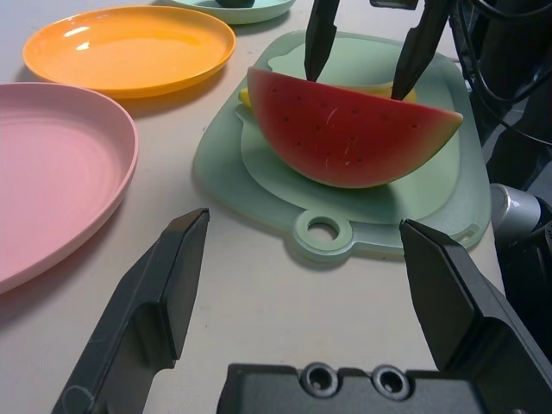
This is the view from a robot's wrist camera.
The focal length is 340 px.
Is the watermelon located at (346, 138)'s width bigger than 30 mm? Yes
How far from the camera would you say the watermelon located at (346, 138) is (mm)? 212 mm
Measure the watermelon located at (346, 138) for me, longest side. (Unit: mm) 116 mm
